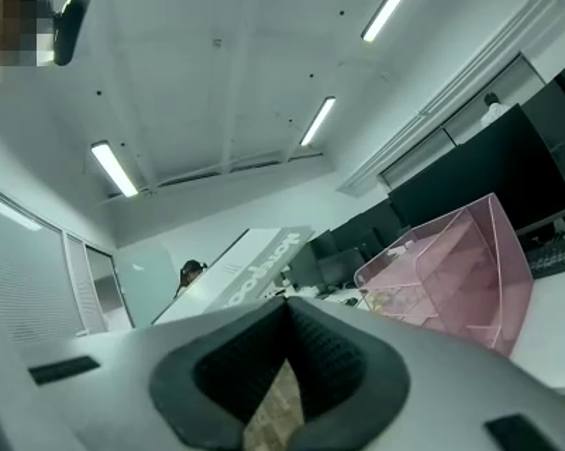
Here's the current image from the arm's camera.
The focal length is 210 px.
What depth does the camera see the spot at pixel (307, 106) at (m)? Leave out the unit.
Answer:
3.25
Any organizer in view?
Answer:
Yep.
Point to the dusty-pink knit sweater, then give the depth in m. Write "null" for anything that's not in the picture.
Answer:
null
